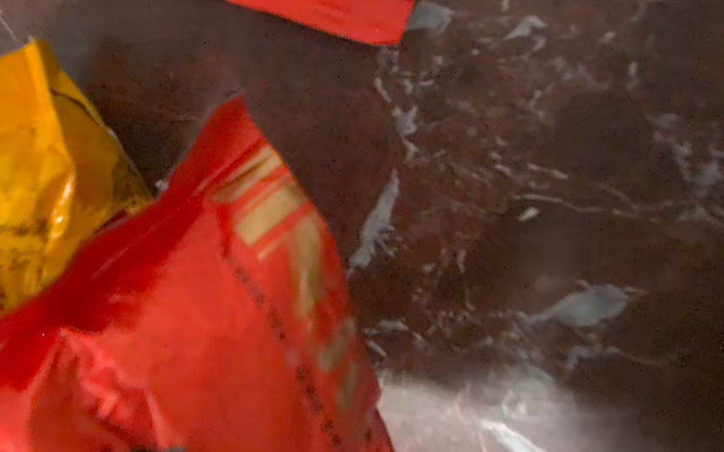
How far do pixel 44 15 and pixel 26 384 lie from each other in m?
0.103

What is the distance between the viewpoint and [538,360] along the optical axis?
13.3 cm

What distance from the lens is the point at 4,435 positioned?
60 mm

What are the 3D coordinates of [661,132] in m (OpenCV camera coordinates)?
(0.054, -0.017, 0.119)

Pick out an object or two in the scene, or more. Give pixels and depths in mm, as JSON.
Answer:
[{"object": "red tea bag", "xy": [159, 363], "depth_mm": 66}]

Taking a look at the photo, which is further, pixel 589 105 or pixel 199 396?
pixel 589 105

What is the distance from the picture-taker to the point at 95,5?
0.127m

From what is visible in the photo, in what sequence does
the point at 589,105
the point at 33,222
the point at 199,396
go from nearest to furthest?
the point at 199,396
the point at 33,222
the point at 589,105

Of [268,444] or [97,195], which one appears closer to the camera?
[268,444]

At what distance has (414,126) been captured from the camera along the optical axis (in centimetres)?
12.4

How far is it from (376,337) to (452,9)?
0.225 ft

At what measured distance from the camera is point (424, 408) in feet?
0.460

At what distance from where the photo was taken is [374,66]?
0.122 metres

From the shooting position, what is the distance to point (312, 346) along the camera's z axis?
0.079 meters

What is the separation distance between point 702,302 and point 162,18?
0.124m

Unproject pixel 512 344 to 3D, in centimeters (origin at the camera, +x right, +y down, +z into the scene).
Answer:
(3.0, 2.3, 13.3)

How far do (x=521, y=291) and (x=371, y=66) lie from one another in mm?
54

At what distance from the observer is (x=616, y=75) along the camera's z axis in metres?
0.117
